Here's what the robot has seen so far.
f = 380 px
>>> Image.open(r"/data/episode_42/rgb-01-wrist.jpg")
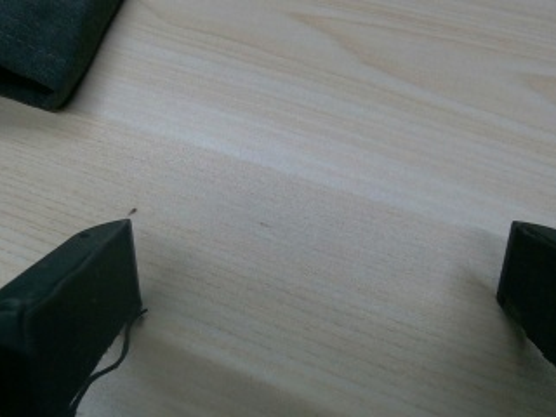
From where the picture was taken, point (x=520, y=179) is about 12.1 cm away.
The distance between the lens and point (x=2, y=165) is 12.9 cm.
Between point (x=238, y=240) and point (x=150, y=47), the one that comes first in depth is point (x=238, y=240).
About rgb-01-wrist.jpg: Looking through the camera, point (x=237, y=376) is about 10.0 cm away.
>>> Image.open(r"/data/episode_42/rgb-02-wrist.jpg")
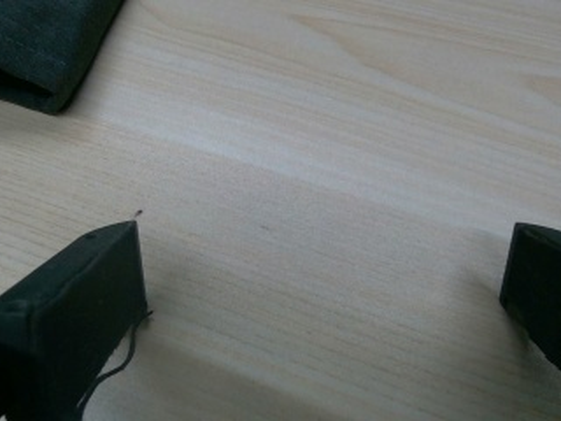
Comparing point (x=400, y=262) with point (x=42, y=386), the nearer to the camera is point (x=42, y=386).
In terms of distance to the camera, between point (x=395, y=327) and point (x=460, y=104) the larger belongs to point (x=460, y=104).
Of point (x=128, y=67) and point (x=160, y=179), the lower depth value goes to point (x=160, y=179).
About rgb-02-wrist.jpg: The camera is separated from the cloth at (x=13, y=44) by 13.3 cm.
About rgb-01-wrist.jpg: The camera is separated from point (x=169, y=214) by 12.0 cm.
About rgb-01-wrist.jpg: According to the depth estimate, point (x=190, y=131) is 13.3 cm from the camera.
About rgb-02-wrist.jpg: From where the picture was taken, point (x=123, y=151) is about 13.1 cm away.
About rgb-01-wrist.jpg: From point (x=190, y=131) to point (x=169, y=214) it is 3.2 cm.
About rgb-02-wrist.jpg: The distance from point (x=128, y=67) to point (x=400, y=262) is 12.4 cm.
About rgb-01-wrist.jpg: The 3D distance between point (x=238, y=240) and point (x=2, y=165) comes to 8.7 cm.
